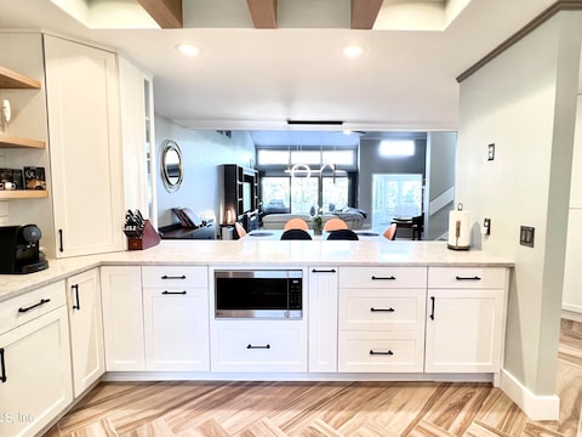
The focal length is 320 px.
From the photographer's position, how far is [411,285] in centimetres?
207

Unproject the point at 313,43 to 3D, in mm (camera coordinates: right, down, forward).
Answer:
(162, -1191, 2141)

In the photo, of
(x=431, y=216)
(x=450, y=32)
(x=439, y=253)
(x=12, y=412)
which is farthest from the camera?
(x=431, y=216)

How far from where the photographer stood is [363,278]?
210cm

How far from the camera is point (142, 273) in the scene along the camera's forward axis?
2176 mm

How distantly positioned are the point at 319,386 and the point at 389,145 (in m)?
8.61

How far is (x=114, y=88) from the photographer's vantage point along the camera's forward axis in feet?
7.72

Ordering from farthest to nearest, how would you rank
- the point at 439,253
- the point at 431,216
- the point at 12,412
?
the point at 431,216 > the point at 439,253 > the point at 12,412

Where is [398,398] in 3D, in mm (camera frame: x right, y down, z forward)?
(717, 1191, 2045)

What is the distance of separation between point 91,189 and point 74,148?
0.29m

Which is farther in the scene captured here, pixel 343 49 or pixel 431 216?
pixel 431 216

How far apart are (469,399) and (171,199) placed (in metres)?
4.29

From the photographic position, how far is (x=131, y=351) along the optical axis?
222 cm

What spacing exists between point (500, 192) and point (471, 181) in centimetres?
41

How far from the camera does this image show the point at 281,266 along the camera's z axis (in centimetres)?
212

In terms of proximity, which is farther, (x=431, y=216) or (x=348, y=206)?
(x=348, y=206)

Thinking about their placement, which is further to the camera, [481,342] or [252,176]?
[252,176]

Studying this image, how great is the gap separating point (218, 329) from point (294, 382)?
2.16 ft

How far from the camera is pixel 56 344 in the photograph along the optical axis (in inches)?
72.9

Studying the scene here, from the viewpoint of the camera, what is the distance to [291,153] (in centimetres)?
1081

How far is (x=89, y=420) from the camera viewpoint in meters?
1.95

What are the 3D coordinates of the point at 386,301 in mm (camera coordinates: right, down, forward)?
(654, 565, 2106)

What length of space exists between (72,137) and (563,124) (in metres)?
3.04
